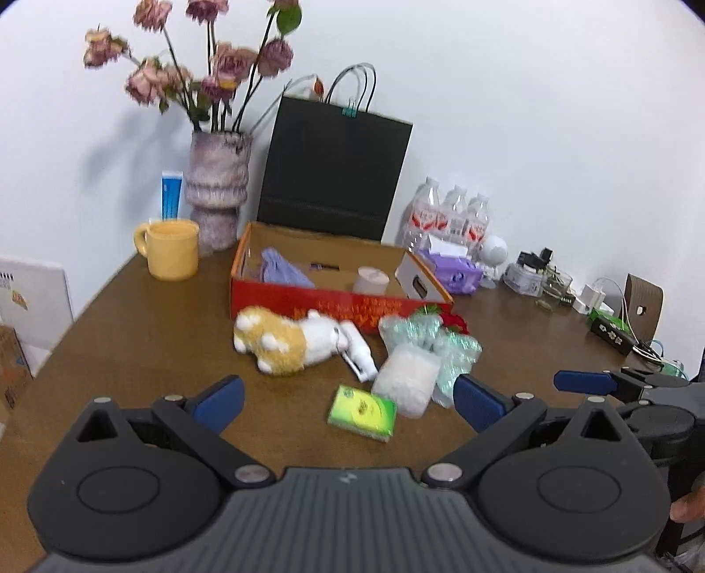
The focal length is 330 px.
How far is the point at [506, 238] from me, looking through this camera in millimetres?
~847 millimetres.

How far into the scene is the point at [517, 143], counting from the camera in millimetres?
~712 millimetres.

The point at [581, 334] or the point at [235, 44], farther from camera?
The point at [581, 334].

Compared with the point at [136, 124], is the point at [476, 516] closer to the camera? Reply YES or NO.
YES.

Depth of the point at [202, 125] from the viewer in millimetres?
~515 millimetres.

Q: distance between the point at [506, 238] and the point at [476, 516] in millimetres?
~928 millimetres.

